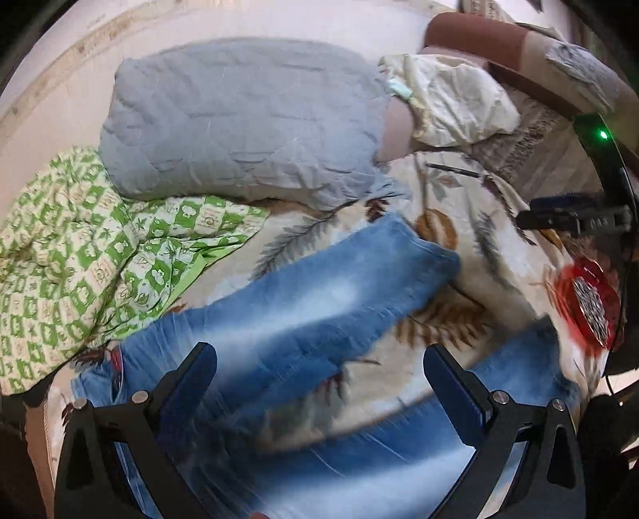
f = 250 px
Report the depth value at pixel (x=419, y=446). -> 171 millimeters
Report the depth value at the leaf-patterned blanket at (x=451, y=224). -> 398 millimeters
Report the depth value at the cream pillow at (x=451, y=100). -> 473 millimeters
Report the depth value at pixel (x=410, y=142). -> 550 millimeters
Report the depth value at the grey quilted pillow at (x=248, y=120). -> 314 millimeters
